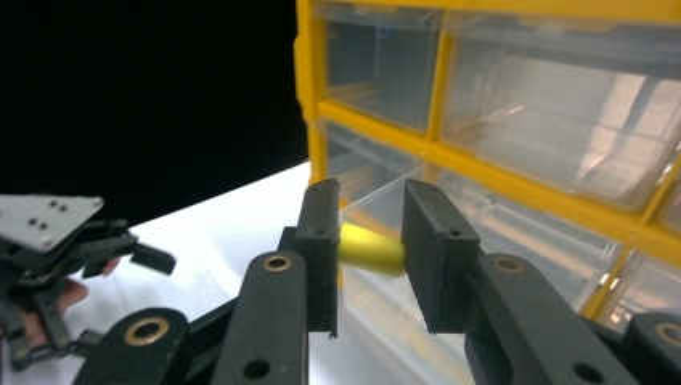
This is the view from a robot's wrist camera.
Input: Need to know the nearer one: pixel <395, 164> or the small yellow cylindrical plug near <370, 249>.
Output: small yellow cylindrical plug near <370, 249>
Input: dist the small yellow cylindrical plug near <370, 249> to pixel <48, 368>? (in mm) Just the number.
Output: 400
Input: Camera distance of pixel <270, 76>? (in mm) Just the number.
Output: 1066
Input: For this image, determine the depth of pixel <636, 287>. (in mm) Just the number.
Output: 174
